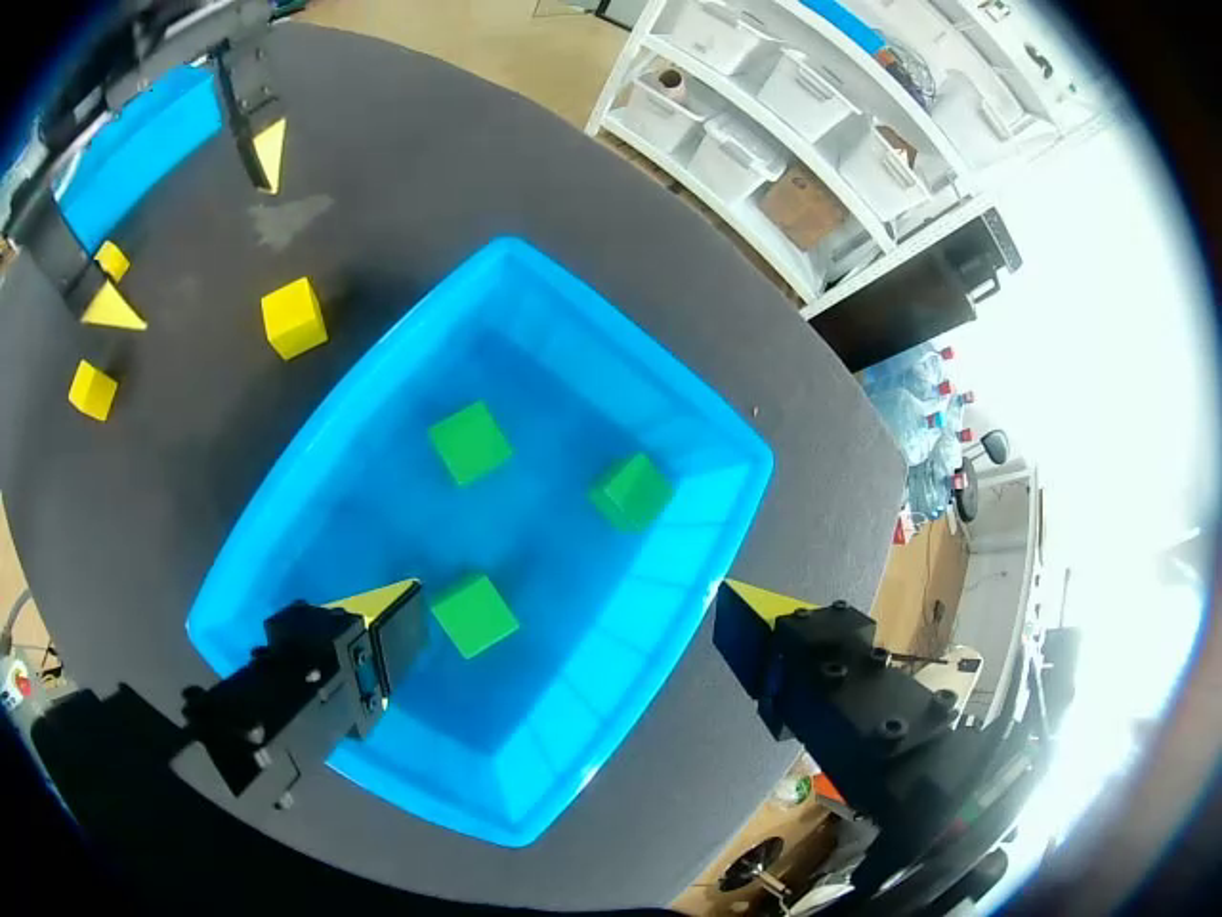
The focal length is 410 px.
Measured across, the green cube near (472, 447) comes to 2.9 cm.
